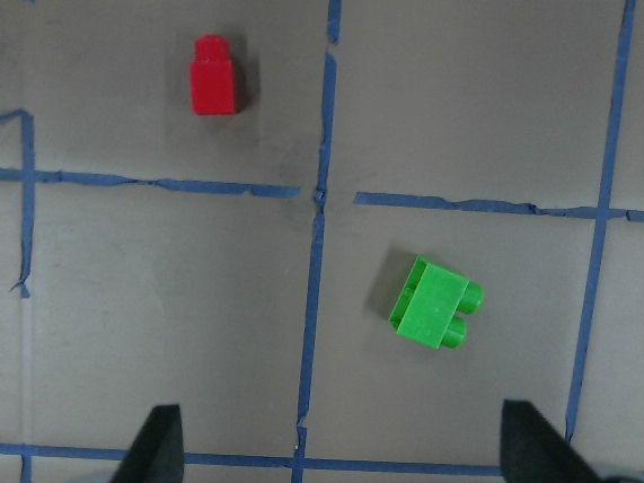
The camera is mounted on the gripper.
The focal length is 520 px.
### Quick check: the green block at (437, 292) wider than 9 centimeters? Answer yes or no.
no

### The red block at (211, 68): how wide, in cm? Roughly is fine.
Around 3 centimeters across.

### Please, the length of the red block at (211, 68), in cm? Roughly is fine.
About 6 centimeters, I think.

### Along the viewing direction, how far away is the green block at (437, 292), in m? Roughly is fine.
The depth is 0.42 meters.

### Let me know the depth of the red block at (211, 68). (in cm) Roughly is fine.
Looks like 39 centimeters.

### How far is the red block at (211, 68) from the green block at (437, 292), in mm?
Around 246 millimeters, point to point.

